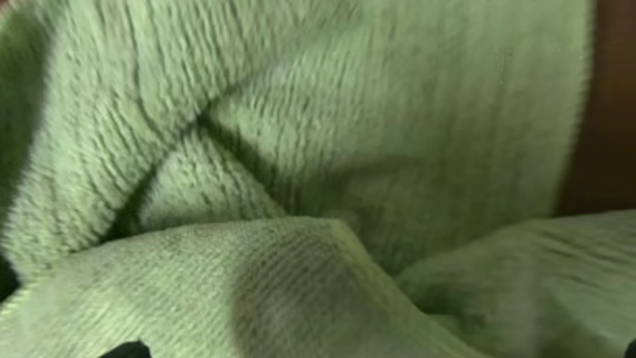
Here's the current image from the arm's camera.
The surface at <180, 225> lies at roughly 0.162 metres from the camera.
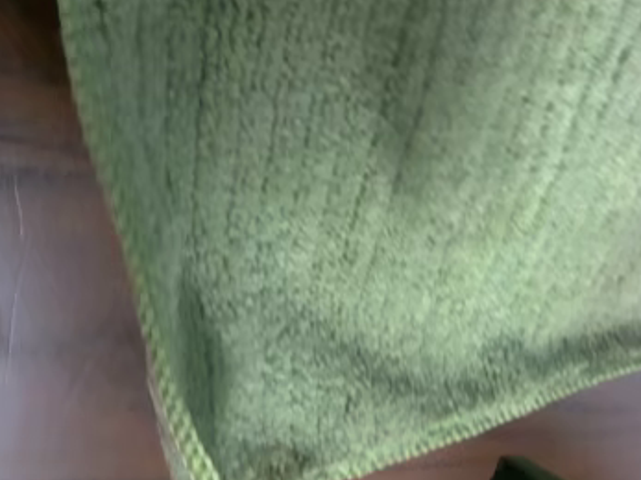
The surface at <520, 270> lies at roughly 0.167 metres from the camera.
